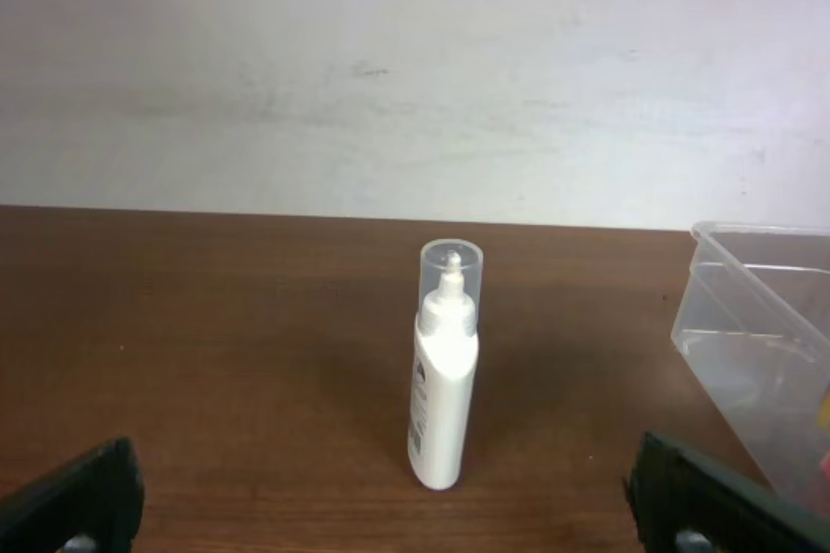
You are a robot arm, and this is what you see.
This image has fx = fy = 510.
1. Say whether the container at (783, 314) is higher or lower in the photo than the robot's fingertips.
higher
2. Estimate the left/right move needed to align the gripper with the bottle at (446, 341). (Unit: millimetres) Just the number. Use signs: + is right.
+27
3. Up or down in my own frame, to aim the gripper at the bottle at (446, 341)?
down
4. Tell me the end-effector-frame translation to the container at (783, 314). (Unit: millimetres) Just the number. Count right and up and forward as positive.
+223, -69, +178
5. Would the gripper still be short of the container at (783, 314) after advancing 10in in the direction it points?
nope
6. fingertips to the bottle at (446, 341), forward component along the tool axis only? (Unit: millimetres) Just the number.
137
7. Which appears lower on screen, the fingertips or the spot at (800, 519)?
the spot at (800, 519)
